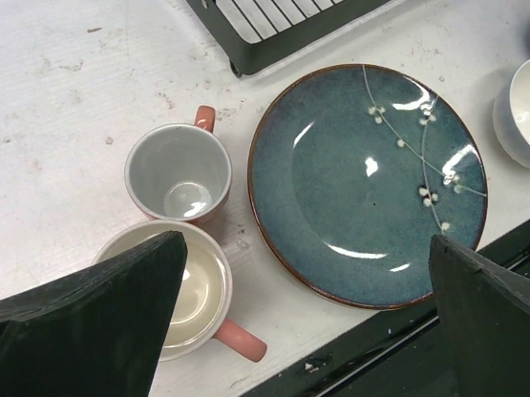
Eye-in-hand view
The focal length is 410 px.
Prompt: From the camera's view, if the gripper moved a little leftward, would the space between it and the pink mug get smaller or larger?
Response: Smaller

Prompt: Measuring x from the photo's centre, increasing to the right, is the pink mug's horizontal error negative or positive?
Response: Negative

